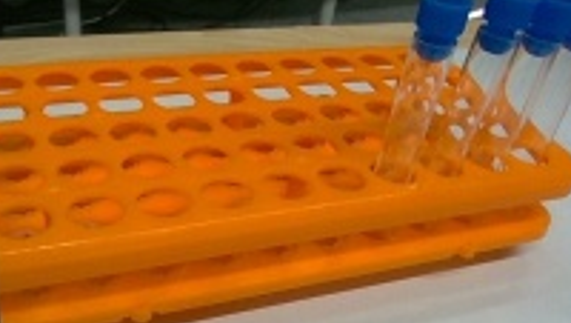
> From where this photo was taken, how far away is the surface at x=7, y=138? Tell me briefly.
I'd say 226 millimeters.
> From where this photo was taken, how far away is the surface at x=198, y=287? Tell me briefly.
I'd say 212 millimeters.
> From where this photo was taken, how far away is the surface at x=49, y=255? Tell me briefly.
I'd say 180 millimeters.
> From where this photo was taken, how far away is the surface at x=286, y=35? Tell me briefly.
I'd say 520 millimeters.
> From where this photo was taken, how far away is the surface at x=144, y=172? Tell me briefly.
I'd say 222 millimeters.
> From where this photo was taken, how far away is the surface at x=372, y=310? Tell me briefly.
I'd say 245 millimeters.
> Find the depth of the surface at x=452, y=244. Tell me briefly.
The camera is 256 millimeters from the surface at x=452, y=244.
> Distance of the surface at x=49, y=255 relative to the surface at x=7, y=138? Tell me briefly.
approx 68 millimeters
